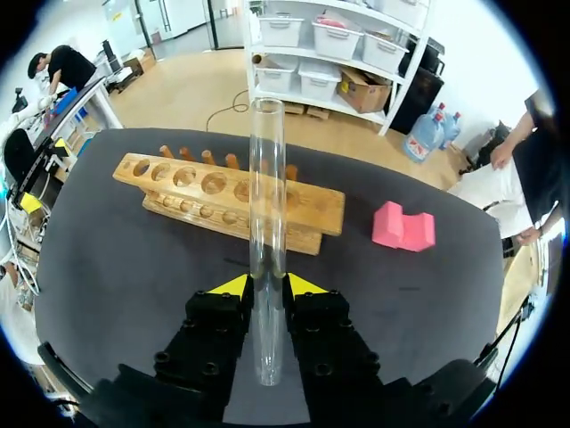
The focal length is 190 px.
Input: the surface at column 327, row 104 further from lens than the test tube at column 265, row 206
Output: Yes
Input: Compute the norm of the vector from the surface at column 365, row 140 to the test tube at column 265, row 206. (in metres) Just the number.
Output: 1.506
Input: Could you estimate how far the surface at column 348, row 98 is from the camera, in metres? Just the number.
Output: 1.218
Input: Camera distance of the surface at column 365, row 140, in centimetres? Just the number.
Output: 130.6
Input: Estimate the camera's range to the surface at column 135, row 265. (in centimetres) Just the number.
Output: 19.5
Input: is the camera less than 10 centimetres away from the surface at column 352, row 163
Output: No
